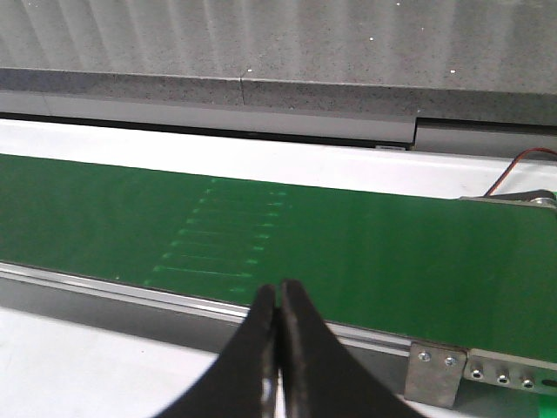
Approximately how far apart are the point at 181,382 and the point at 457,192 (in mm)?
355

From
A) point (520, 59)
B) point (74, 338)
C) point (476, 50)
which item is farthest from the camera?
point (476, 50)

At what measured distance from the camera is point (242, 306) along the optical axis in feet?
1.024

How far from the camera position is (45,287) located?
1.215ft

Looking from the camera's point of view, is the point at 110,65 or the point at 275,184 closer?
the point at 275,184

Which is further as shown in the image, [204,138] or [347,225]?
[204,138]

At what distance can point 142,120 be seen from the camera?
672 millimetres

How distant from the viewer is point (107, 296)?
34.9cm

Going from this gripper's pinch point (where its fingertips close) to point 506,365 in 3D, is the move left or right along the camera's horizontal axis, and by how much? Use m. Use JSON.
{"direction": "right", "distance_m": 0.137}

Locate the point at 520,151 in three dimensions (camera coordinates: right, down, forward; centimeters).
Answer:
(29.9, -5.7, 52.7)

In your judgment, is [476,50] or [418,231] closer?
[418,231]

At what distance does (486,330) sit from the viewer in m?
0.278

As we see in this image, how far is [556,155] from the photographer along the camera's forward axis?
1.679 feet

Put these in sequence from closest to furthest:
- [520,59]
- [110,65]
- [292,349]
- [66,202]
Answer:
[292,349] < [66,202] < [520,59] < [110,65]

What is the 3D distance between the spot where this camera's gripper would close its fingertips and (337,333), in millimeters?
193

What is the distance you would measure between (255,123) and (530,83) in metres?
0.341

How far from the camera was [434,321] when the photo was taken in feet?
0.941

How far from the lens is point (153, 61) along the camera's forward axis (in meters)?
0.645

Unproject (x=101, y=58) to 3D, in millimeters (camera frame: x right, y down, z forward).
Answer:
(-270, -217, 669)

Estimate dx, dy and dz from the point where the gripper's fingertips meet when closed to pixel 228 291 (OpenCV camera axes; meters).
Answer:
(-0.039, 0.038, 0.206)

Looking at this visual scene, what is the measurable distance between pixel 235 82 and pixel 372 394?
0.539 m

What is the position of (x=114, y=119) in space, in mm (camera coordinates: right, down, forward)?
(-257, -126, 687)

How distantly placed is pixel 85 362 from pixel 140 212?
135mm

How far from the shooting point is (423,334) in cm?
28.0

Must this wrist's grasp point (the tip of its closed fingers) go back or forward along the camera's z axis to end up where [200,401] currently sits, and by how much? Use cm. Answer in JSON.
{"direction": "back", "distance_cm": 5.2}

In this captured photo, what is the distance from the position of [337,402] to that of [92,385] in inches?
13.58

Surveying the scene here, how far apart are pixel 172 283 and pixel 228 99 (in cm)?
32.2
